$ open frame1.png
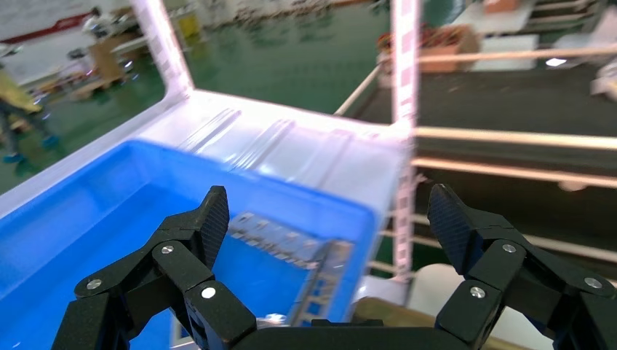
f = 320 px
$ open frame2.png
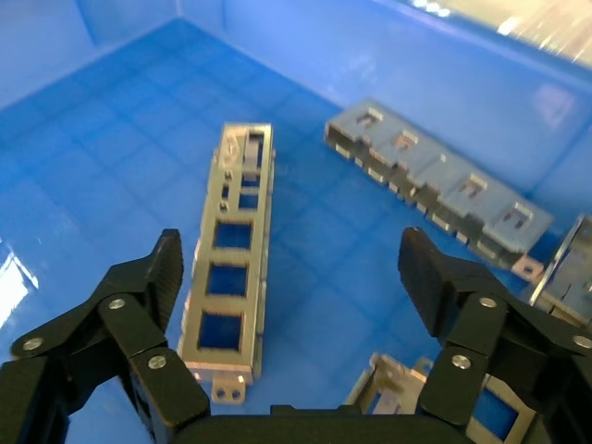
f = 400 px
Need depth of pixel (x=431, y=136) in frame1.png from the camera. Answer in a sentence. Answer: The estimated depth of pixel (x=431, y=136) in frame1.png from the camera is 1037 mm.
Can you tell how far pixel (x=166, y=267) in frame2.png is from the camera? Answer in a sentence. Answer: Pixel (x=166, y=267) in frame2.png appears at a camera distance of 134 mm.
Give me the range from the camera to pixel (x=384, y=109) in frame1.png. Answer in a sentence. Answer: Pixel (x=384, y=109) in frame1.png is at a depth of 1302 mm.
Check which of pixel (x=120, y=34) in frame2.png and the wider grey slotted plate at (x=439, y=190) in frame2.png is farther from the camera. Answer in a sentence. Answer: Ranking pixel (x=120, y=34) in frame2.png and the wider grey slotted plate at (x=439, y=190) in frame2.png by depth, the farther comes out as pixel (x=120, y=34) in frame2.png.
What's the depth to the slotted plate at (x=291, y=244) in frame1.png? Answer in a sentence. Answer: The distance from the camera to the slotted plate at (x=291, y=244) in frame1.png is 360 mm.
